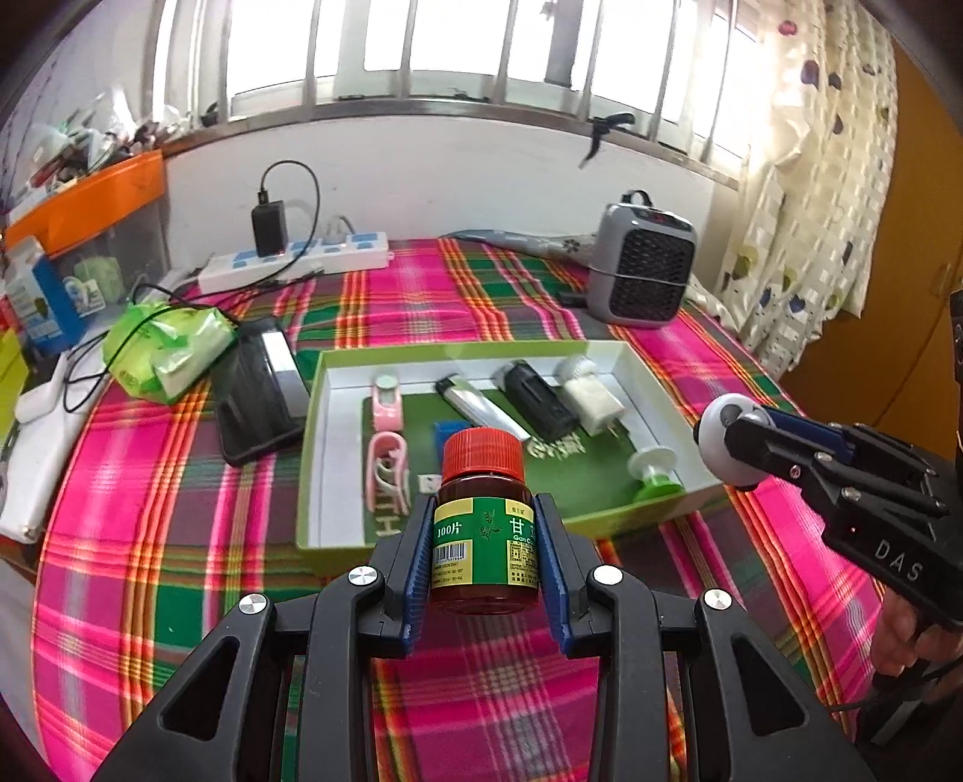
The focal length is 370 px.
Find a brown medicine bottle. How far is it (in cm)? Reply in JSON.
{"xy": [483, 536], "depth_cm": 9.4}
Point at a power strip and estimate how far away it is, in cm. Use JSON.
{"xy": [362, 251], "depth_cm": 40.2}
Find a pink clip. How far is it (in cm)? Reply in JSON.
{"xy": [386, 471], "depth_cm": 19.7}
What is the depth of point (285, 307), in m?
0.341
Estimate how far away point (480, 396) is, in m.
0.254
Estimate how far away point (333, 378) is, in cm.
25.2
